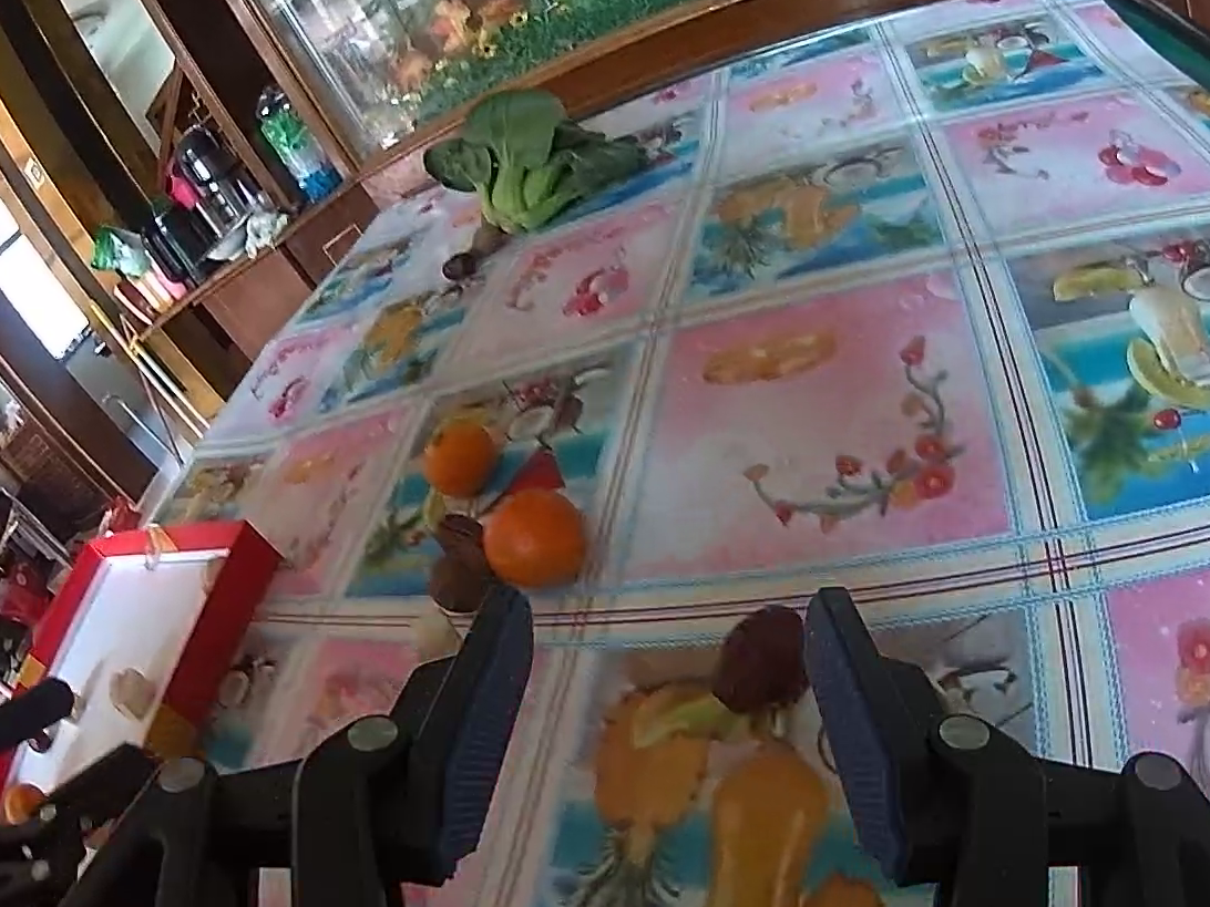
**width check, the orange at pixel <537, 543> vs 0.02 meters: is it wider
[A] No [B] Yes**
B

**What distance separates the orange at pixel <537, 543> from the camera?
[A] 0.15 meters [B] 0.21 meters [C] 0.43 meters [D] 0.30 meters**
B

